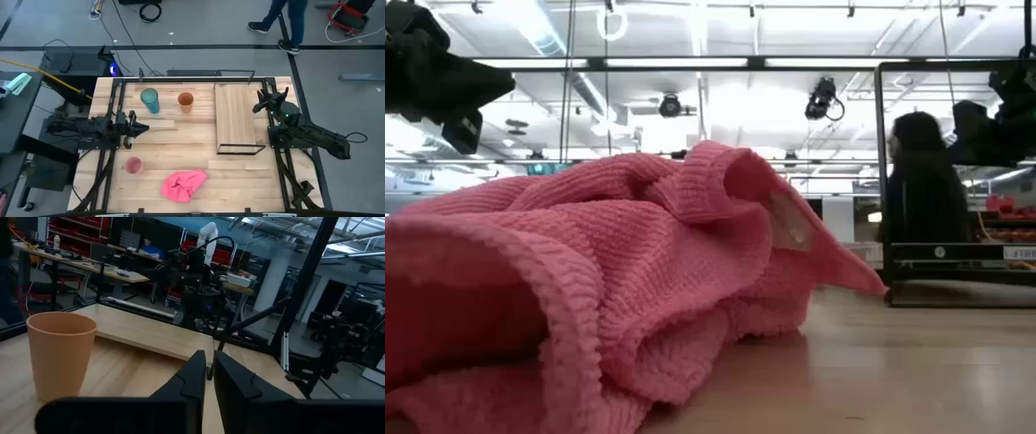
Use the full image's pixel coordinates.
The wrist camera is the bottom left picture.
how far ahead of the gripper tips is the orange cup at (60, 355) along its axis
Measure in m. 0.135m
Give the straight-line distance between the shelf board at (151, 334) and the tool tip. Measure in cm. 43.8cm
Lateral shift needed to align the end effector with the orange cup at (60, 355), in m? left by 0.190m
